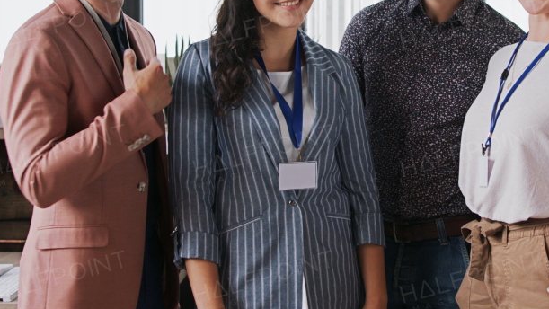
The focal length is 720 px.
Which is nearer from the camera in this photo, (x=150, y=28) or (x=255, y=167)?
(x=255, y=167)

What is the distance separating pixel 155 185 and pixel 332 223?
0.50 meters

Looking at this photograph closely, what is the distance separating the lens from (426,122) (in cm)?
190

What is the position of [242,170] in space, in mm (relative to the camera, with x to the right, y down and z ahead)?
(-67, 33, 1613)

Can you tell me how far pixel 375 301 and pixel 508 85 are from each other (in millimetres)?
588

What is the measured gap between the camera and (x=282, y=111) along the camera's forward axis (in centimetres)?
166

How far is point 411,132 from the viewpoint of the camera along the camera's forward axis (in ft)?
6.29

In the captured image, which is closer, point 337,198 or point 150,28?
point 337,198

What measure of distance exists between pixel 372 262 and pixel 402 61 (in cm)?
58

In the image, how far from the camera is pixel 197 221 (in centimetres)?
159

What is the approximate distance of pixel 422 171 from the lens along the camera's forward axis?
1914 millimetres

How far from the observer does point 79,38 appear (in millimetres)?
1697

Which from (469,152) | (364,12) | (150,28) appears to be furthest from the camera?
(150,28)

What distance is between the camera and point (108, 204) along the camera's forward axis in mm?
1674

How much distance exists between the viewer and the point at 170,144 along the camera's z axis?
1.66 metres

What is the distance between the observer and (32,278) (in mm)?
1701

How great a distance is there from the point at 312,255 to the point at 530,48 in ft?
2.18

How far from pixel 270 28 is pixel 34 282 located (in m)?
0.76

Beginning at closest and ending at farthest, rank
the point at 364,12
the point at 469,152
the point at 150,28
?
the point at 469,152, the point at 364,12, the point at 150,28

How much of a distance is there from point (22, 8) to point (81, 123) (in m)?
2.15

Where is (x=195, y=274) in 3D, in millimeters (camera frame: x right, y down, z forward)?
(-160, 250, 1587)

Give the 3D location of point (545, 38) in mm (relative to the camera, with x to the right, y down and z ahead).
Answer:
(590, -253, 1498)

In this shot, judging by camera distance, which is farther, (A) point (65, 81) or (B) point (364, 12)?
(B) point (364, 12)
